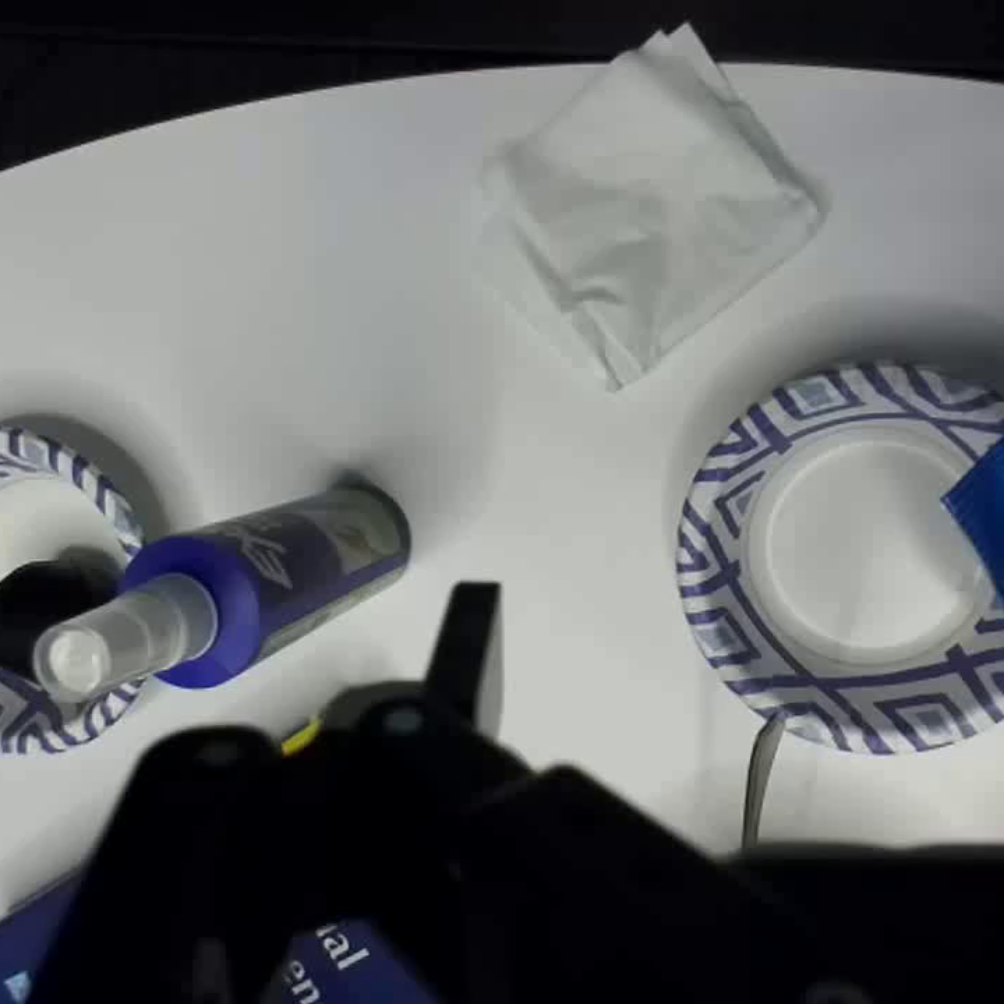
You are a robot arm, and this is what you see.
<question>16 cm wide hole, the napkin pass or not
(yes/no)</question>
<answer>yes</answer>
